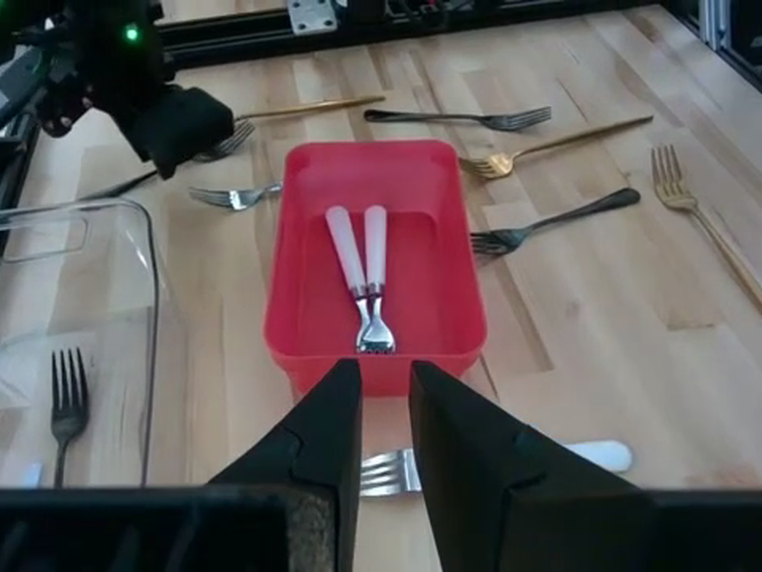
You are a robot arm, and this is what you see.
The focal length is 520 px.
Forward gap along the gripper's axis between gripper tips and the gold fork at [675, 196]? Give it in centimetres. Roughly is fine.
Around 33 centimetres forward.

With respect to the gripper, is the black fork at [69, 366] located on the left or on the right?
Looks like left.

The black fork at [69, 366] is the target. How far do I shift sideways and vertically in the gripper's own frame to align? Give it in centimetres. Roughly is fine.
Aligning the claw with the black fork at [69, 366] in the tool frame takes 20 centimetres left and 12 centimetres down.

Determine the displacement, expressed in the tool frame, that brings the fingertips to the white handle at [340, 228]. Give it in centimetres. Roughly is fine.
Move the gripper 1 centimetre left, 4 centimetres down and 31 centimetres forward.

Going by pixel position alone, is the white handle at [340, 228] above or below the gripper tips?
The white handle at [340, 228] appears above the gripper tips in the picture.

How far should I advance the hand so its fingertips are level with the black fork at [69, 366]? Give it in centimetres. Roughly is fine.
Something like 22 centimetres.

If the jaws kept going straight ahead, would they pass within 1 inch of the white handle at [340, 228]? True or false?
false

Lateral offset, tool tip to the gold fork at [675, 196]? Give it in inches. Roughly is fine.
It's 11 inches right.

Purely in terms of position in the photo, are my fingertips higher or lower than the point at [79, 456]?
In the photo, the fingertips appear higher than the point at [79, 456].

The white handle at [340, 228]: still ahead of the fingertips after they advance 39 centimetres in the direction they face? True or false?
false

